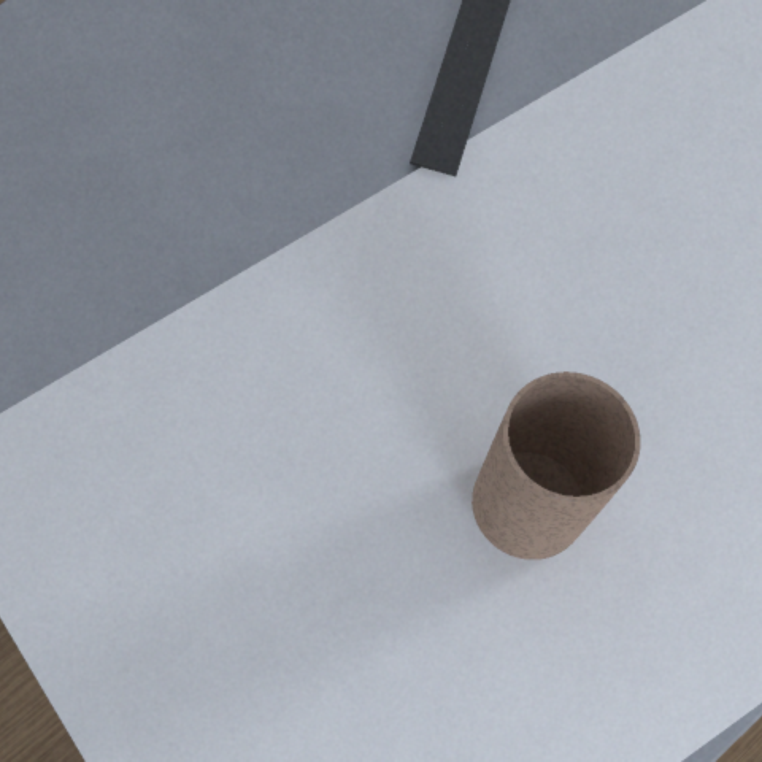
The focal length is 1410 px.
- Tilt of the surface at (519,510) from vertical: 1°
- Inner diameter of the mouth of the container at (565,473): 0.062 m
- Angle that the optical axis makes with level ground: 68°
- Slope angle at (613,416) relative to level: 90°
